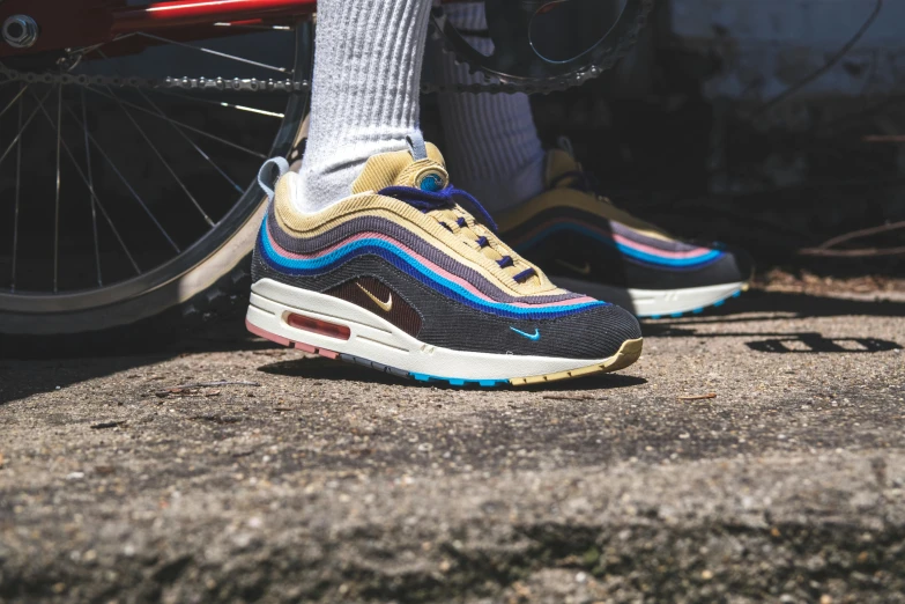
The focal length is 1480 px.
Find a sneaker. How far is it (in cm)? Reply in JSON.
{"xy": [423, 286], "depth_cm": 106.5}
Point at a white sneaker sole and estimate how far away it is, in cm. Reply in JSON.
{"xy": [401, 345], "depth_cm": 106.9}
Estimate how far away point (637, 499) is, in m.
0.807
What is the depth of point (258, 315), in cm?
114.6
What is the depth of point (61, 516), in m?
0.793
